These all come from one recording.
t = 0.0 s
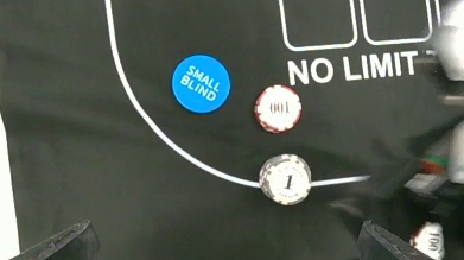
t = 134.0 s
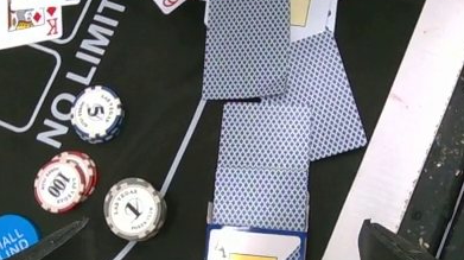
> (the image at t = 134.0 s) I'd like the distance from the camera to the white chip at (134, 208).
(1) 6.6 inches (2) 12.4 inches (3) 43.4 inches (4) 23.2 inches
2
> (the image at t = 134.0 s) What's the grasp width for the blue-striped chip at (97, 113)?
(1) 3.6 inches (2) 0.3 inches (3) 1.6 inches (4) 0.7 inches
3
